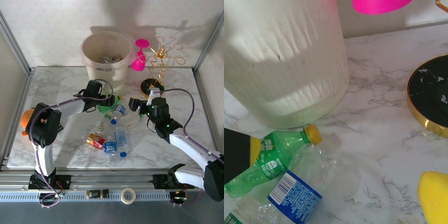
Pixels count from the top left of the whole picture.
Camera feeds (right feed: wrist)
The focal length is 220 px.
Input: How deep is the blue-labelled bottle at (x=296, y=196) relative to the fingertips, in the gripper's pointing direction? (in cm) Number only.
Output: 10.8
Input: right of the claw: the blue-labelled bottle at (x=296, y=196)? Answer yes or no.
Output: no
